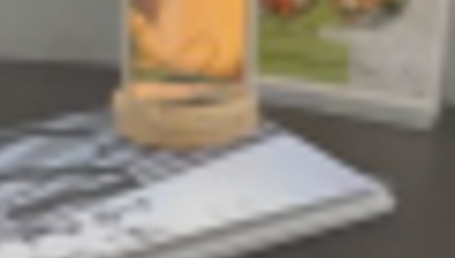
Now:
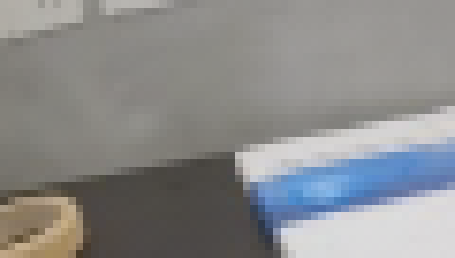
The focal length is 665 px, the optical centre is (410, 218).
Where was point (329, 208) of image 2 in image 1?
out of view
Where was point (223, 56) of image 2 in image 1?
out of view
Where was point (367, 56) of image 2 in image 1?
out of view
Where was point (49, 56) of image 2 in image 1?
out of view
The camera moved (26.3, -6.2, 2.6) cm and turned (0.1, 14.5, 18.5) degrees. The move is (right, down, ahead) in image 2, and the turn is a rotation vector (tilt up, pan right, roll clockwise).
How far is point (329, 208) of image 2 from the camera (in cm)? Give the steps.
Match in image 1: out of view, so can't triangulate
Depth ~ 42.0 cm
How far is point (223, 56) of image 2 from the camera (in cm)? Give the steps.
Match in image 1: out of view, so can't triangulate
Depth ~ 55.0 cm
